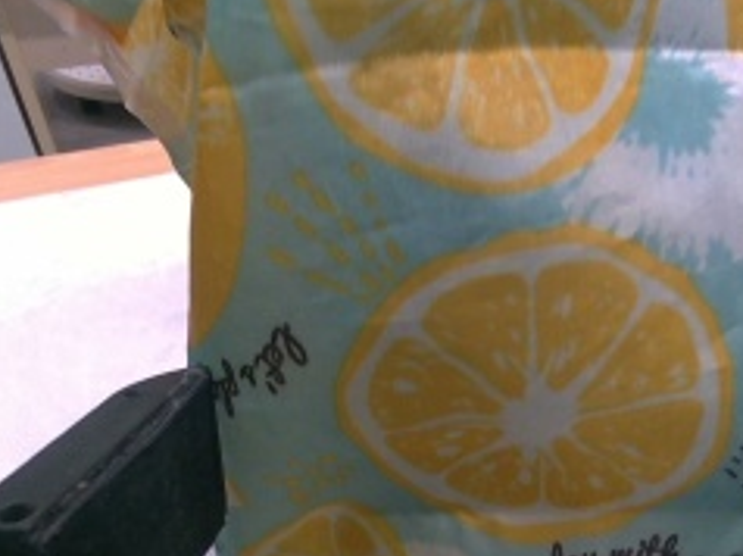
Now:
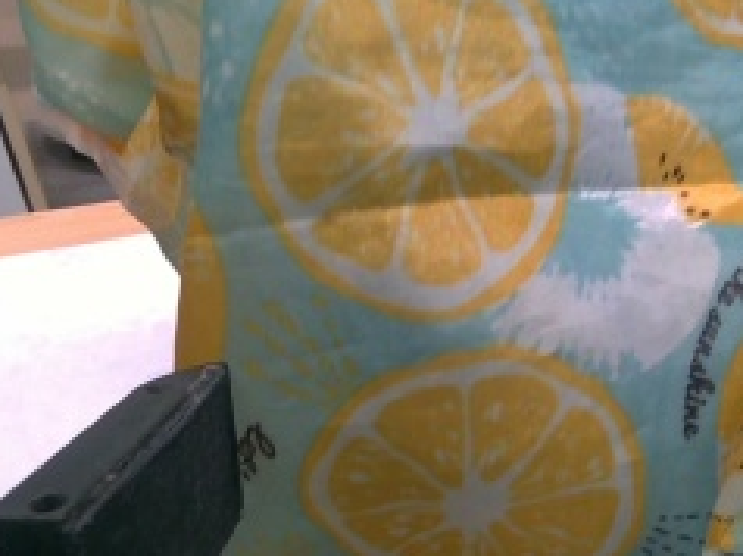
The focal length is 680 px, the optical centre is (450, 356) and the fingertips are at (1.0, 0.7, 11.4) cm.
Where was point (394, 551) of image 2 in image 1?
[442, 473]
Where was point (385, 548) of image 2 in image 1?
[431, 470]
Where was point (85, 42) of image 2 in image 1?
out of view
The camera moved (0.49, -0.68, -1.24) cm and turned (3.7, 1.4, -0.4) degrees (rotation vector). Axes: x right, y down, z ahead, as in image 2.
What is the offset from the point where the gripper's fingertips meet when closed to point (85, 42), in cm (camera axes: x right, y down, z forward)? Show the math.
Same point in image 1: out of view, so can't triangulate
Depth by eye ≈ 12.6 cm
Right of the camera = (x − centre x) × depth / focal length = (85 − 450) × 12.6 / 680 = -6.8 cm
Down from the camera = (y − centre y) × depth / focal length = (42 − 356) × 12.6 / 680 = -5.8 cm
Offset = (right, down, depth) − fingertips = (-6.8, -5.8, 12.6) − (1.0, 0.7, 11.4) = (-7.8, -6.5, 1.2) cm
Between the fingers? no
